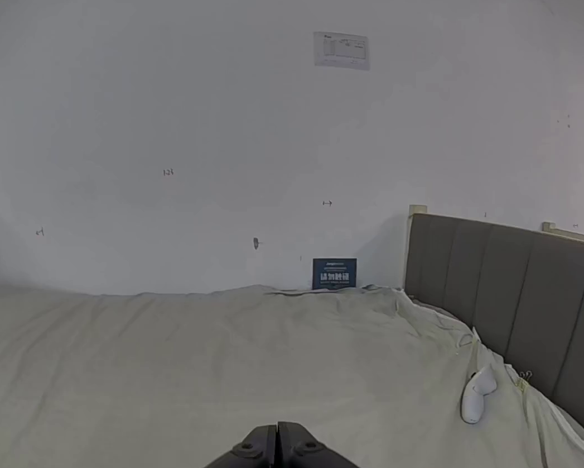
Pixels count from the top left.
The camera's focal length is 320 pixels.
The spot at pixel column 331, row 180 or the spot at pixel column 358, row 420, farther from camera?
spot at pixel column 331, row 180
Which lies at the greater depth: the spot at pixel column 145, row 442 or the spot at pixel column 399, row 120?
spot at pixel column 399, row 120
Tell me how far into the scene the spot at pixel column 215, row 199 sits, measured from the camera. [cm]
118.4
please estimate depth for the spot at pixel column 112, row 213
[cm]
115.2
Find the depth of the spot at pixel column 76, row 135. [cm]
110.6
